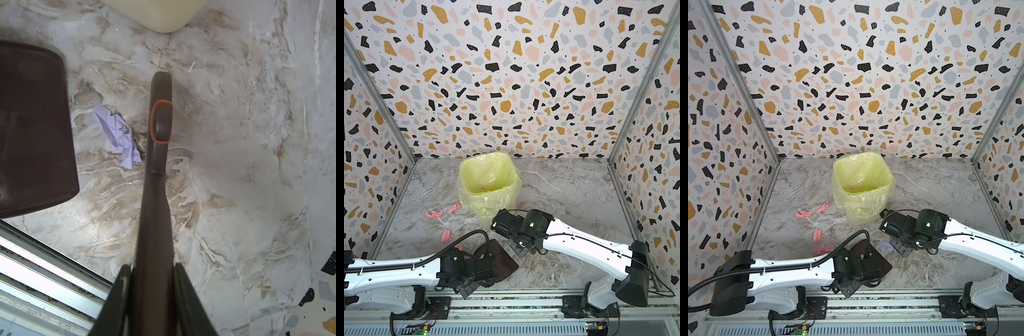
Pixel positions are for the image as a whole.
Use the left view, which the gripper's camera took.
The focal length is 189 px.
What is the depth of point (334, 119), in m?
0.36
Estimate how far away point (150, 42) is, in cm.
25.2
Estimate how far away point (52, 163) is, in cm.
22.9
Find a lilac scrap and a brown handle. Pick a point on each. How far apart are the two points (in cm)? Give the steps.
Lilac scrap: pixel (117, 133), depth: about 25.3 cm
Brown handle: pixel (159, 174), depth: about 15.3 cm
Offset across the image: about 7.0 cm
Depth offset = 25.3 - 15.3 = 10.0 cm
Total distance = sqrt(offset across the image^2 + depth offset^2) = sqrt(7.0^2 + 10.0^2) = 12.2 cm
